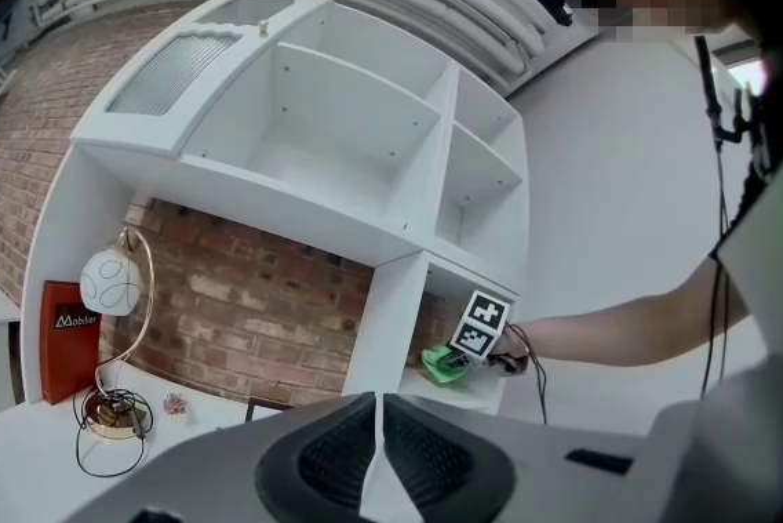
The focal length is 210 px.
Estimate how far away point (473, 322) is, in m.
0.30
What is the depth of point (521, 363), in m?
0.32
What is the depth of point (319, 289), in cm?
56.8
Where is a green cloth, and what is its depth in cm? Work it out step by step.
Location: (432, 358)
Endpoints: (433, 349), (454, 380)
Size in the image = sqrt((454 - 433)^2 + (380 - 349)^2) = 37 px
Real size ≈ 8.3 cm
Distance from the camera = focal length * real size / size in the image = 210 * 8.3 / 37 = 47.1 cm
